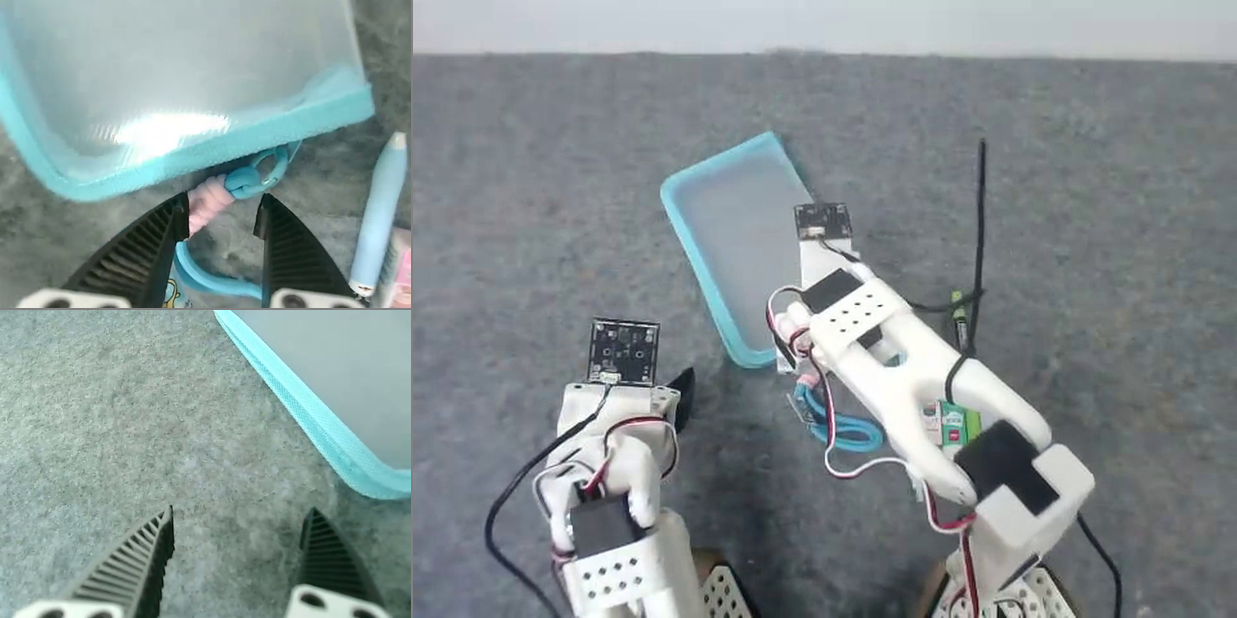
Tell me the distance between the surface at (69, 231) and the pale blue pen seen at (381, 209).
approx. 5.7 inches
depth from camera for the surface at (270, 253)
approx. 3.7 inches
Who's farther from the camera here, the surface at (69, 231) or the surface at (340, 34)?
the surface at (69, 231)
Which lies at the greater depth: the surface at (104, 271) or the pale blue pen seen at (381, 209)?
the pale blue pen seen at (381, 209)
Find the distance between the surface at (404, 150) and the camera.
approx. 4.5 inches
Who's closer to the camera, the surface at (39, 214) or the surface at (109, 66)?
the surface at (109, 66)
